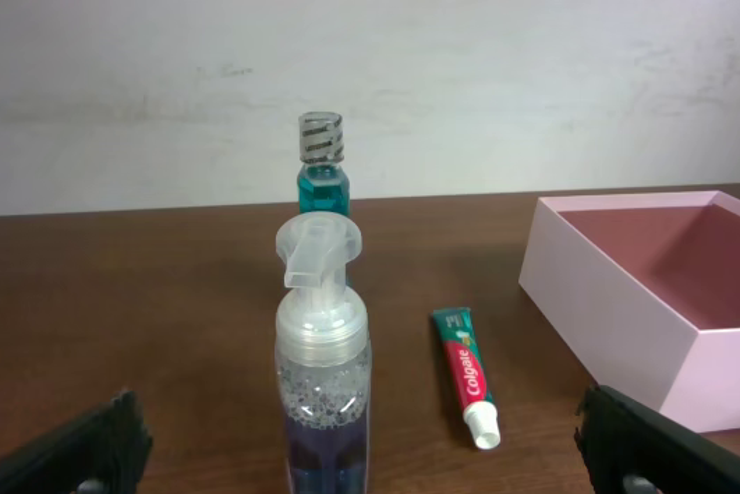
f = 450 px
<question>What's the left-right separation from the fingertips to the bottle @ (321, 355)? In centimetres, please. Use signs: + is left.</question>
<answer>1.7</answer>
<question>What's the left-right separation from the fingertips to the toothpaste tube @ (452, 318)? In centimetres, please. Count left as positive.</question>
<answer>-7.0</answer>
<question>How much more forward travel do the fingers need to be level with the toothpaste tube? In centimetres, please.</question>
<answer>24.2</answer>
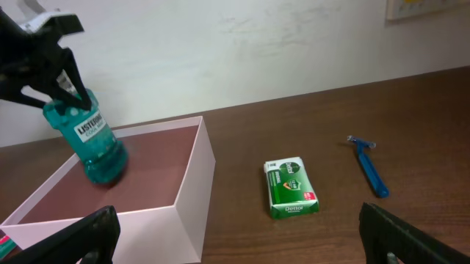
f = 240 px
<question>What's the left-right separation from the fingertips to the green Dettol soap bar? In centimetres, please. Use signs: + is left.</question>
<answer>-7.1</answer>
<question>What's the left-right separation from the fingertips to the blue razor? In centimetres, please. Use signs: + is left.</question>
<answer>-18.2</answer>
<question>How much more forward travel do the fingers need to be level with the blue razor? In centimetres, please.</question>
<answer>16.6</answer>
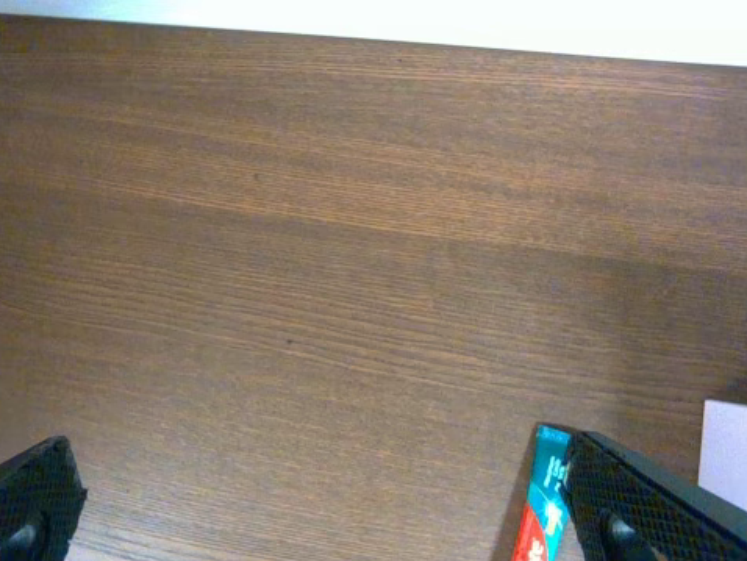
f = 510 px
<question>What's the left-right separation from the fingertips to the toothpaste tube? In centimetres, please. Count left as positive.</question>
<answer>-14.1</answer>
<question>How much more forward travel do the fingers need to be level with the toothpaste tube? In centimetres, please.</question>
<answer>15.4</answer>
